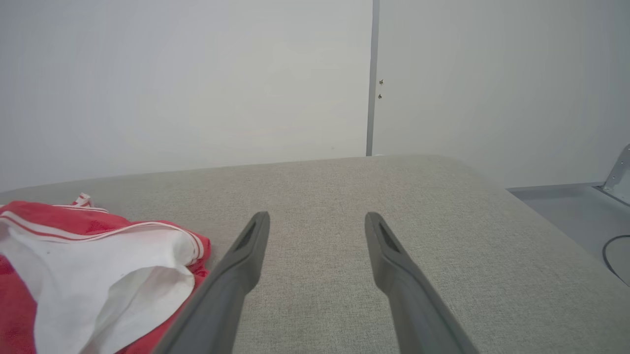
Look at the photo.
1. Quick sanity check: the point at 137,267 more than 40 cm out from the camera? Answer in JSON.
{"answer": false}
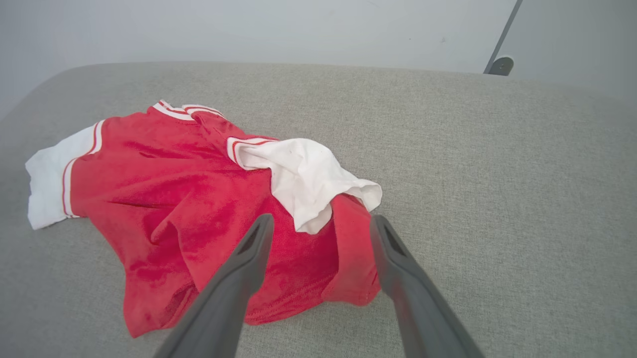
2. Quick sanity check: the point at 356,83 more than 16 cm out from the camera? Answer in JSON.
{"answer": true}
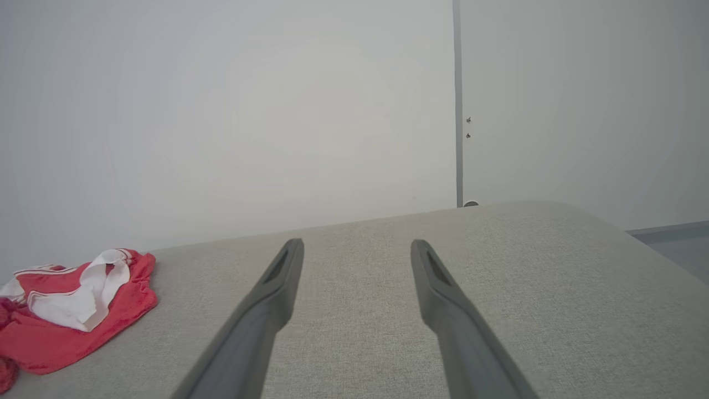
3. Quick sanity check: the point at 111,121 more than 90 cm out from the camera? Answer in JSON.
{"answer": false}
